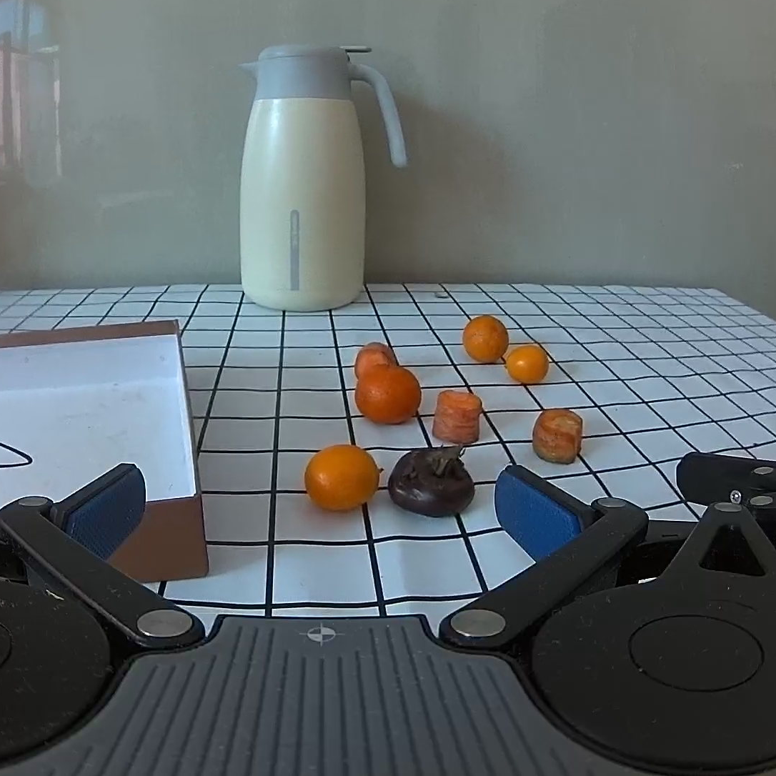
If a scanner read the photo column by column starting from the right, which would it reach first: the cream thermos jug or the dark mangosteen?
The dark mangosteen

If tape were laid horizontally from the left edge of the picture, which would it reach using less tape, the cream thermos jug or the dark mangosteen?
The cream thermos jug

